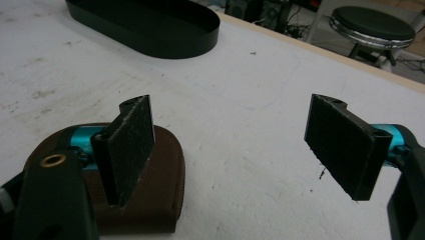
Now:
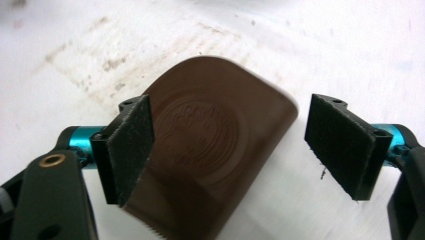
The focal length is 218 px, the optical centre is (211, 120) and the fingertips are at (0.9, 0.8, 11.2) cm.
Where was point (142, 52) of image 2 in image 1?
[71, 87]
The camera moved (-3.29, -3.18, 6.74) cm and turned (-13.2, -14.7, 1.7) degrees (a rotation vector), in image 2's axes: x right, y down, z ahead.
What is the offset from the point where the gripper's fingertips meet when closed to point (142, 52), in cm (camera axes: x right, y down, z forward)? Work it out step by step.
Match in image 1: (71, 87)
Lens distortion: small
Without the rotation = (71, 87) rotated by (13.2, 14.7, -1.7) degrees = (133, 43)
Disparity in x = 133 - 142 = -9 px, too small to triangulate
Depth ≈ 20.0 cm
Right of the camera = (x - centre x) · depth / focal length = (142 - 211) · 20.0 / 218 = -6.3 cm
Down from the camera = (y - centre y) · depth / focal length = (52 - 120) · 20.0 / 218 = -6.2 cm
From the fingertips = (right, down, depth) - fingertips = (-6.3, -6.2, 20.0) - (0.9, 0.8, 11.2) = (-7.2, -7.0, 8.8) cm
Between the fingers? no
